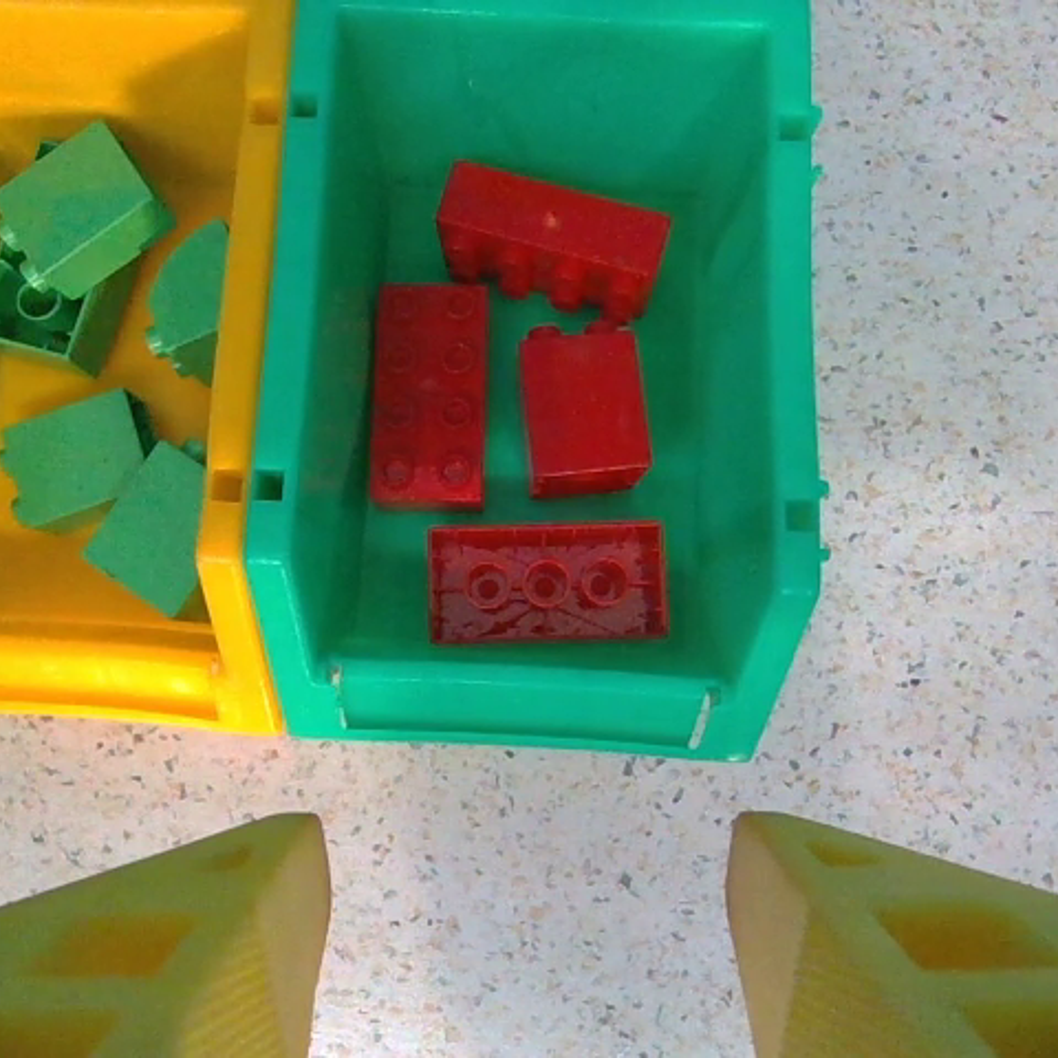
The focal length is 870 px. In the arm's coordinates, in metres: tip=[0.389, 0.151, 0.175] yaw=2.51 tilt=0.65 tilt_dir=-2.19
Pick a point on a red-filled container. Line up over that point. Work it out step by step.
Red-filled container: at (710, 331)
Spot straight below the gripper: (532, 760)
Error right in the picture ≈ 0.052 m
Error up in the picture ≈ 0.117 m
Picture right, in the arm's axes = (cos(yaw), sin(yaw)) = (cos(2.51), sin(2.51)) = (-0.807, 0.590)
Picture up, in the arm's axes = (-sin(yaw), cos(yaw)) = (-0.590, -0.807)
Move = error right × picture right + error up × picture up = 0.052 × (-0.807, 0.590) + 0.117 × (-0.590, -0.807) = (-0.111, -0.064) m
Goal = tip + move = (0.389, 0.151) + (-0.111, -0.064) = (0.278, 0.087) m
Distance to move = √((-0.111)² + (-0.064)²) = 0.128 m
Already lined up (within 0.02 m)? 0.128 ≥ 0.02, so no
